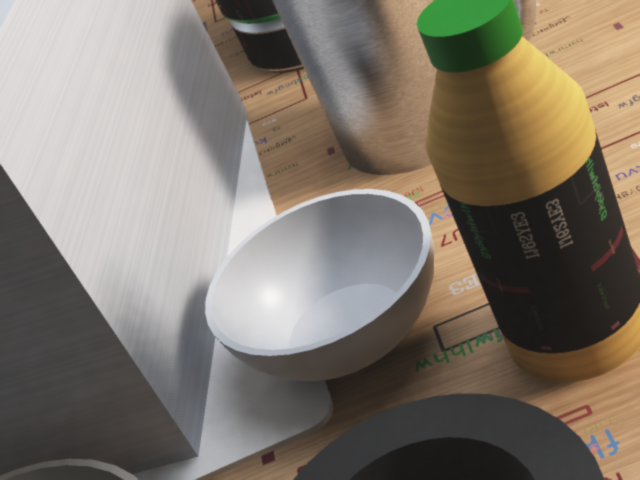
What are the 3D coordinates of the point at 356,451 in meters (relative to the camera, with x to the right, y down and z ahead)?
(0.012, 0.071, 0.392)

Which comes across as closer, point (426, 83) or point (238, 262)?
point (238, 262)

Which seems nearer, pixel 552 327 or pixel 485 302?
pixel 552 327

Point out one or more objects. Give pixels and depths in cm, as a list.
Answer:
- bottle (529, 193): 36.2 cm

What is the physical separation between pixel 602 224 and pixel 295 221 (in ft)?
0.503

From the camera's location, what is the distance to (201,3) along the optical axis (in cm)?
82.1

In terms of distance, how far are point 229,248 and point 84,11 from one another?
139 mm

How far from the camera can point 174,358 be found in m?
0.459

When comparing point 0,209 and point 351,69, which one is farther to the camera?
point 351,69

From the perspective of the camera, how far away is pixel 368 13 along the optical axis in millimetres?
505

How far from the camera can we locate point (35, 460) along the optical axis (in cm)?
45.7

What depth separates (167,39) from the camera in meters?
0.564

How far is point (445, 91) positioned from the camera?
36.1 centimetres

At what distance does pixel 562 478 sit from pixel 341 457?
3.08 inches

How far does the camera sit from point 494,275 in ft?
1.286

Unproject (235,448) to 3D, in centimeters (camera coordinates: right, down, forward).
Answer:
(-3.3, 8.0, 44.9)

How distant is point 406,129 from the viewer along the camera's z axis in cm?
54.0

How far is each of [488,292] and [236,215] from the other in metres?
0.203
